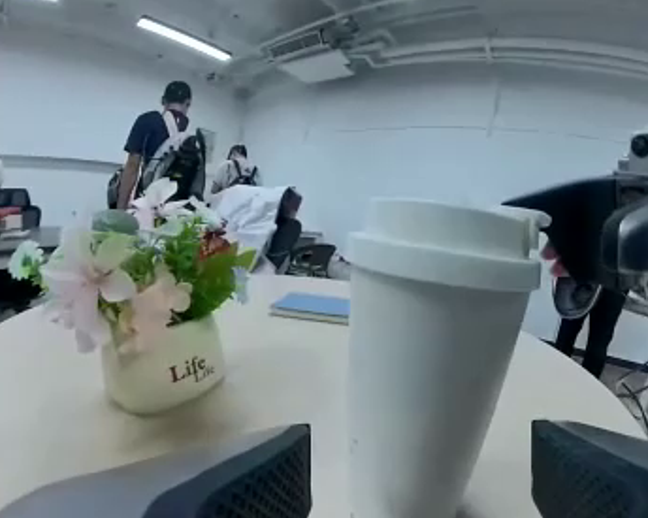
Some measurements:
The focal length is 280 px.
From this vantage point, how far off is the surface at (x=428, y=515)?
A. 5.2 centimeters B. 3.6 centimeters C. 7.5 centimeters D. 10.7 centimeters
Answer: D.
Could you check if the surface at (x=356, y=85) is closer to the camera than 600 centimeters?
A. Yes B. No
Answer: A.
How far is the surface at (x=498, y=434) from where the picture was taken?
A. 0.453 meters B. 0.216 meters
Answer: B.
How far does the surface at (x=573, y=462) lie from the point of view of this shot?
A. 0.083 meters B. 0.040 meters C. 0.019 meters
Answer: B.
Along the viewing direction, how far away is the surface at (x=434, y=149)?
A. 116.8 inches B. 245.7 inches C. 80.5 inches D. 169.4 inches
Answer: A.
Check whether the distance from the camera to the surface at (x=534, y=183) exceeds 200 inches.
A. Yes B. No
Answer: B.
